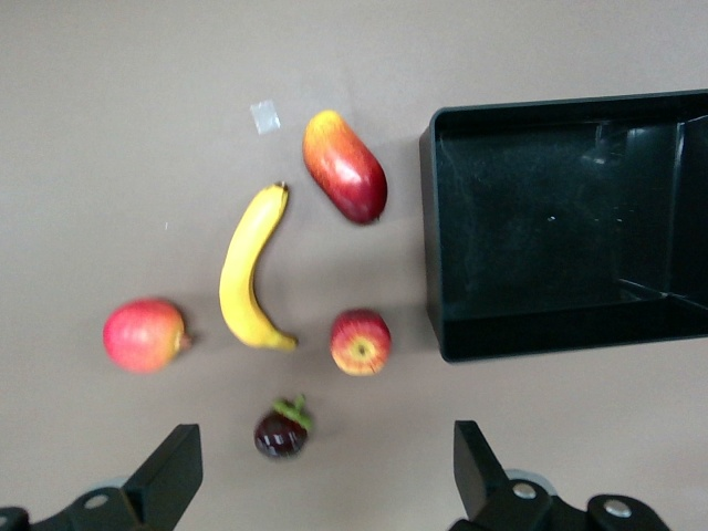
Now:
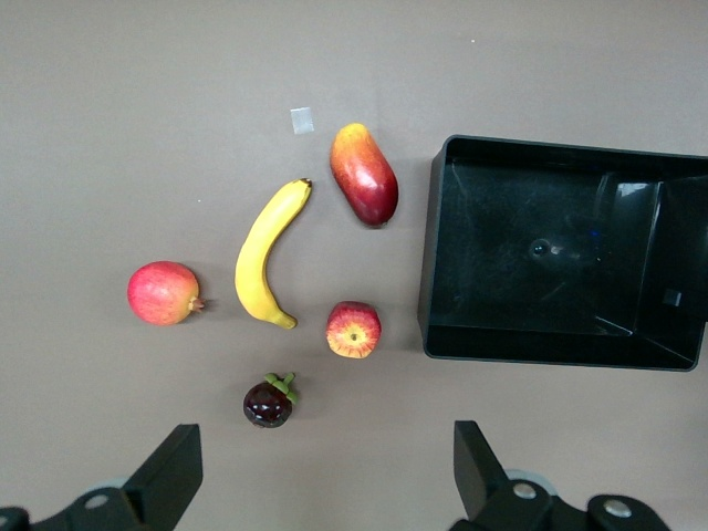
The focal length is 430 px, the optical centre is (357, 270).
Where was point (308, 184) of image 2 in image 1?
[283, 188]
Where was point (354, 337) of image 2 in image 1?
[362, 351]
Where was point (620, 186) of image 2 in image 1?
[634, 134]
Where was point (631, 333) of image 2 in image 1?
[665, 295]
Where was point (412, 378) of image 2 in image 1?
[432, 381]
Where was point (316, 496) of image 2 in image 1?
[349, 518]
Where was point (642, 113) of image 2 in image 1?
[650, 46]
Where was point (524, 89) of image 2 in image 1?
[512, 40]
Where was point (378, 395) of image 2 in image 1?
[399, 404]
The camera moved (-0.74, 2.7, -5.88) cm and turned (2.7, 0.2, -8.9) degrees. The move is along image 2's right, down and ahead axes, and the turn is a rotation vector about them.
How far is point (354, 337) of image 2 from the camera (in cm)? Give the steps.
Match in image 1: (362, 351)
Lens distortion: small
With the camera's turn undone = (362, 351) rotated by (-2.7, -0.2, 8.9) degrees = (346, 372)
Disparity in y = 372 - 337 = 35 px
Pixels from centre = 372 - 270 = 102 px
Depth = (focal length × move down - pixels from centre × move ahead) / disparity = (430 × 2.7 - 102 × (-5.88)) / 35 = (1161 - (-599.76)) / 35 = 1760.76 / 35 = 50.3 cm
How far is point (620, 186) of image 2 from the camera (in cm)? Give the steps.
Match in image 1: (634, 134)
Lens distortion: small
With the camera's turn undone = (634, 134) rotated by (-2.7, -0.2, 8.9) degrees = (645, 200)
Disparity in x = 645 - 620 = 25 px
Pixels from centre = 645 - 357 = 288 px
Depth = (focal length × move right - pixels from centre × move ahead) / disparity = (430 × (-0.74) - 288 × (-5.88)) / 25 = (-318.2 - (-1693.44)) / 25 = 1375.24 / 25 = 55.0 cm
